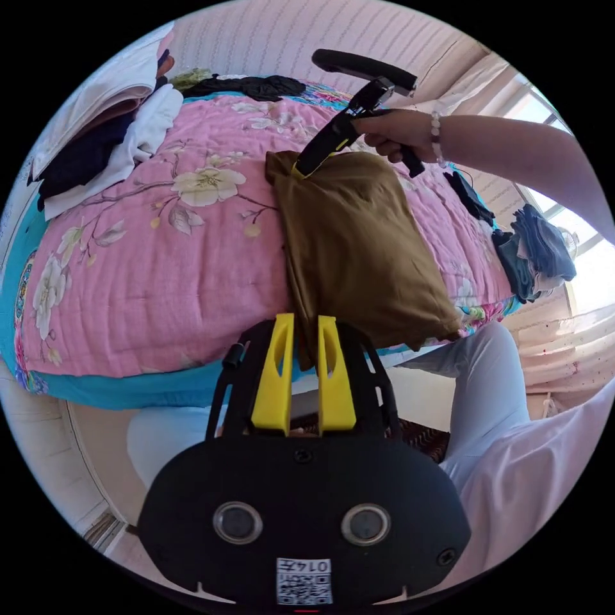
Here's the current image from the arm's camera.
The spot at (205,274) or the spot at (304,164): which one is nearer the camera? Answer in a sentence. When the spot at (205,274) and the spot at (304,164) are compared by distance to the camera, the closer is the spot at (205,274).
Taking 300 mm as the threshold, is the spot at (184,287) beyond it from the camera? True or false? False.
Estimate the camera's range to the spot at (251,238). Give it in mm. No need to be exact. Answer in a sentence. In this image, the depth of the spot at (251,238) is roughly 183 mm.
is the spot at (436,200) closer than 800 mm to the camera
True or false? True.
